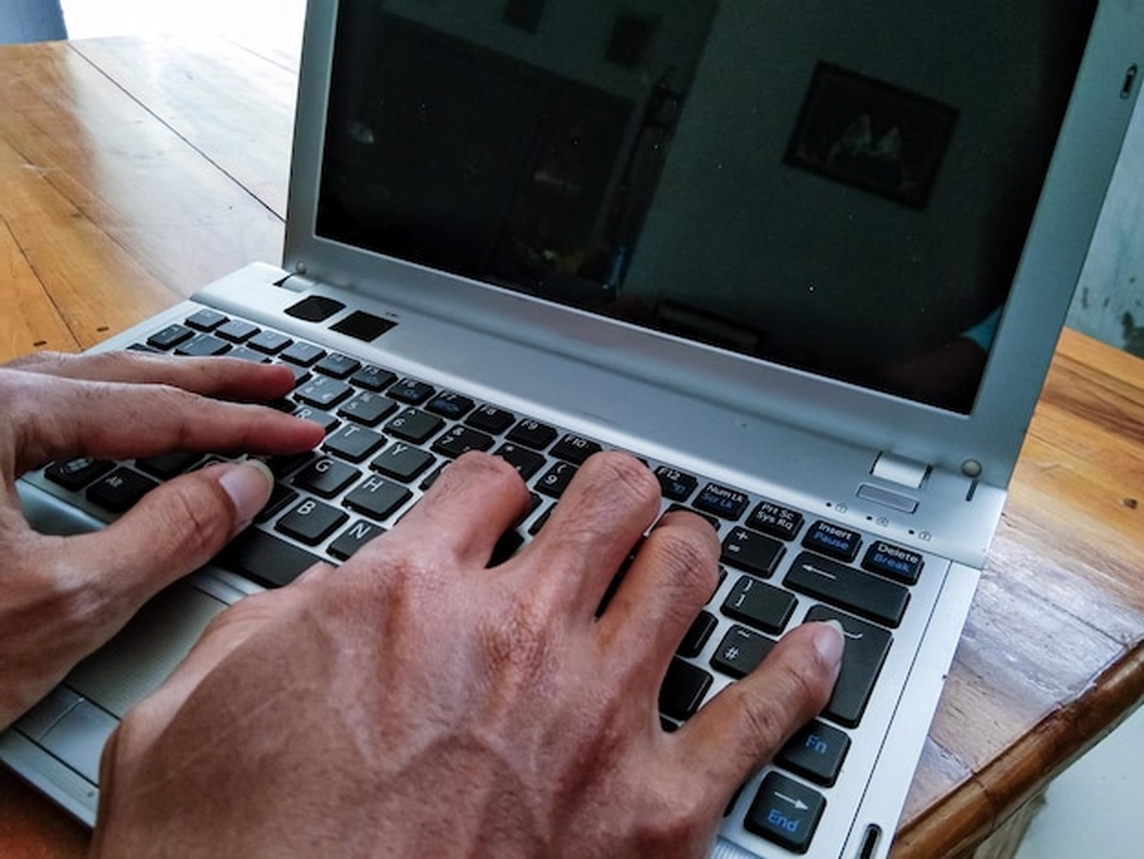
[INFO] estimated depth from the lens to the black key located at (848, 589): 40 cm
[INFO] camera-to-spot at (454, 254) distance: 50 cm
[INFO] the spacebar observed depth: 41 cm
